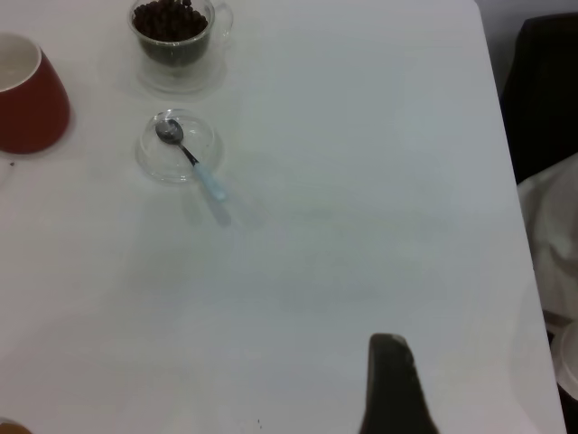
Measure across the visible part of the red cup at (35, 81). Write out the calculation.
Actual span ≈ 10.1 cm
Edges: (35, 43), (35, 151)
Span in the image = 151 − 43 = 108 px
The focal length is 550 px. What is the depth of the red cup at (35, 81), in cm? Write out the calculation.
Distance = focal length × actual span ÷ span in the image = 550 × 10.1 ÷ 108 = 51.4 cm
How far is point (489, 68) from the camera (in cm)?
66.7
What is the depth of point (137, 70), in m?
0.634
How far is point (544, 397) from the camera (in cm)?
46.5
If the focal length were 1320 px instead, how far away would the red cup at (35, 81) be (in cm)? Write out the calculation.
Distance = focal length × actual span ÷ span in the image = 1320 × 10.1 ÷ 108 = 123.4 cm
